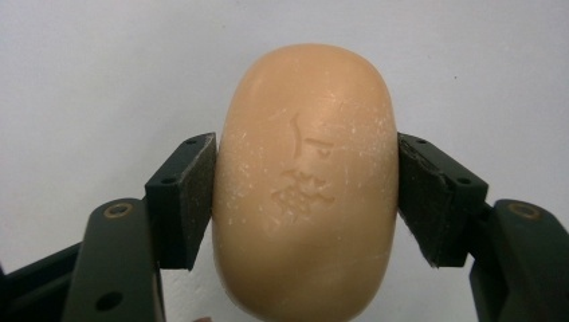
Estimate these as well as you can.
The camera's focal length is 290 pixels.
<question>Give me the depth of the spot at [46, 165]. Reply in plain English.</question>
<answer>Estimated at 164 mm.</answer>
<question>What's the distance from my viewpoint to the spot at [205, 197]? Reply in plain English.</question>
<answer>Estimated at 91 mm.</answer>
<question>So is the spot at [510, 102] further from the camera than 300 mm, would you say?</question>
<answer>Nope</answer>
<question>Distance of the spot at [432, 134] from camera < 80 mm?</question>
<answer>Nope</answer>
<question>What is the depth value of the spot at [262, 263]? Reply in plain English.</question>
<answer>Maybe 80 mm.</answer>
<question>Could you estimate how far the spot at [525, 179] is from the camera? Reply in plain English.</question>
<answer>Estimated at 167 mm.</answer>
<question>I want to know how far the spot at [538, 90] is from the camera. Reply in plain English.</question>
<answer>The spot at [538, 90] sits about 177 mm away.</answer>
